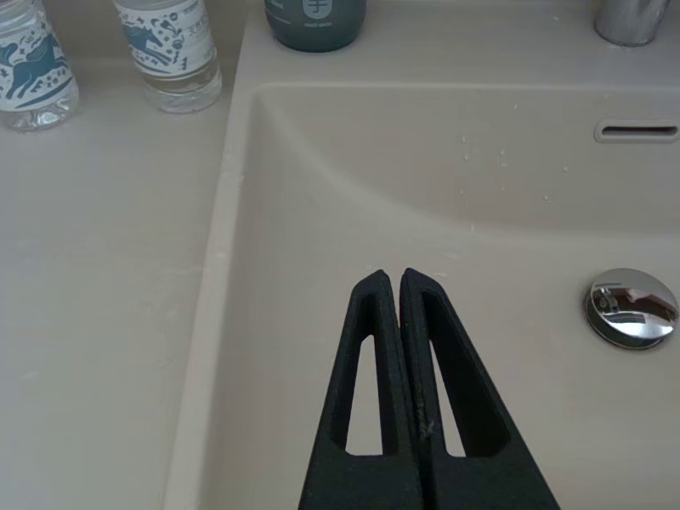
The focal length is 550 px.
Width of the chrome drain plug please.
(A) 6.7 cm
(B) 17.1 cm
(C) 10.7 cm
=> A
distance camera the chrome drain plug
(A) 21.1 cm
(B) 29.8 cm
(C) 42.1 cm
(D) 15.0 cm
=> C
